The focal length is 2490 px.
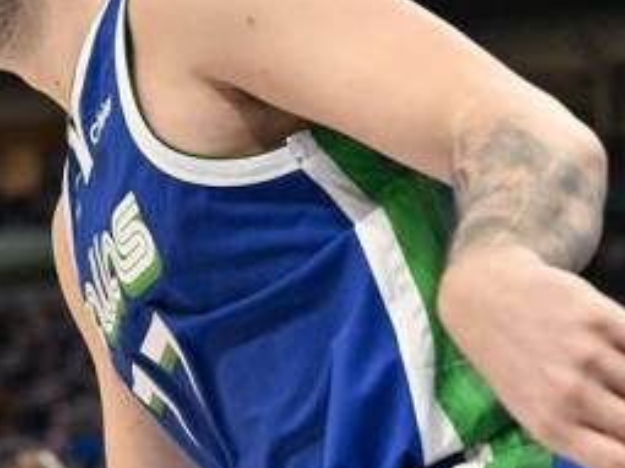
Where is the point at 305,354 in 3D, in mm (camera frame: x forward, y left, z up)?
(2371, 7, -115)

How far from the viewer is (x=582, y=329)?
6.26 feet

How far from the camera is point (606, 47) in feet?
81.1

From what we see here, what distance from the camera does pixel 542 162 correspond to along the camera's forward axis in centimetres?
207

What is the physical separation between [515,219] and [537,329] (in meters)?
0.13

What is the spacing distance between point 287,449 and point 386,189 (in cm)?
27

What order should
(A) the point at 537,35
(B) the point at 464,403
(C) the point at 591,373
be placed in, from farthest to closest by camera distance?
(A) the point at 537,35 > (B) the point at 464,403 > (C) the point at 591,373

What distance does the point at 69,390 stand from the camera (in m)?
22.3

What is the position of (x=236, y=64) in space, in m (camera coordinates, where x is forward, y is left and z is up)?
(2.29, 0.07, 0.16)

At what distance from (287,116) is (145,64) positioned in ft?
0.49

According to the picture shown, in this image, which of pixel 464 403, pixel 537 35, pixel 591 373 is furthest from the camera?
pixel 537 35

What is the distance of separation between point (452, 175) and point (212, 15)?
0.31 metres

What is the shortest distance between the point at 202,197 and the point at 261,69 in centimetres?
15

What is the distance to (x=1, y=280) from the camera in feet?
80.2

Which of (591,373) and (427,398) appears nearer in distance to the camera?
(591,373)

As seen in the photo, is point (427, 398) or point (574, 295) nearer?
point (574, 295)

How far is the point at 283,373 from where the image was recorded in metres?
2.39

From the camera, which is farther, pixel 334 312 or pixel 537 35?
pixel 537 35

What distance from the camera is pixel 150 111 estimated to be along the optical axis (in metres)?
2.39

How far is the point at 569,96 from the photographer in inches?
1031

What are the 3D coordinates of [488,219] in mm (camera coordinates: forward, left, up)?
(2045, -145, 12)

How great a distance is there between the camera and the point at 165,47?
7.80 ft

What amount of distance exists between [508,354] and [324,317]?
1.37ft
